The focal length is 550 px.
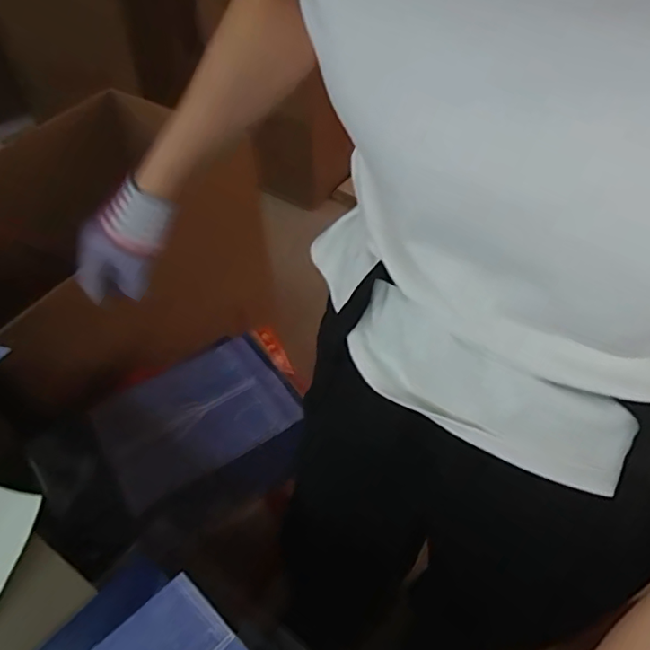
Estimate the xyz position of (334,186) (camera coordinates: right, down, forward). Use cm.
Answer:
(3.7, -54.3, 213.7)

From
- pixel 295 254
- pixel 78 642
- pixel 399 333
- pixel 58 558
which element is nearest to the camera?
pixel 399 333

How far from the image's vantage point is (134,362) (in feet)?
3.317

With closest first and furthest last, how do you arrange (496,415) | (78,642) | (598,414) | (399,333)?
(598,414), (496,415), (399,333), (78,642)

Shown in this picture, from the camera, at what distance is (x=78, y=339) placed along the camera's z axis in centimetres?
89.2

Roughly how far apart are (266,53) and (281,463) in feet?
1.813

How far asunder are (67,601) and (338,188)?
1.905 m

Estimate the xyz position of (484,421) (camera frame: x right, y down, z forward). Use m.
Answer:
(0.100, 0.061, 0.343)

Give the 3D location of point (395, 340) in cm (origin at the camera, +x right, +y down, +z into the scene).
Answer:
(4.9, 1.1, 37.7)

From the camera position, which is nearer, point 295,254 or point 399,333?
point 399,333

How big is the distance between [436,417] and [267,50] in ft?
1.014

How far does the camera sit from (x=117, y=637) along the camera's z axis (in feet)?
1.366

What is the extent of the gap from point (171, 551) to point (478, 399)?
0.540 m

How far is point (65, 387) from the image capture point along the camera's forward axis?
89.7cm

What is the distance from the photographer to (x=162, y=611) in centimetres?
42.9

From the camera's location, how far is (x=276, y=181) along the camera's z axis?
1.857m

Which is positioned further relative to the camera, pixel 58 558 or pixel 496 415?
pixel 58 558

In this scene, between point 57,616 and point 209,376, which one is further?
point 209,376

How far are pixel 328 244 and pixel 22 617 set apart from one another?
1.259 feet

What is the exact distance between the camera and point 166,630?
42.0 centimetres

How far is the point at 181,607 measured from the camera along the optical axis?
0.431m

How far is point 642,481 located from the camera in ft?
1.049

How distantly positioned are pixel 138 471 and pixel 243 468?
0.154m
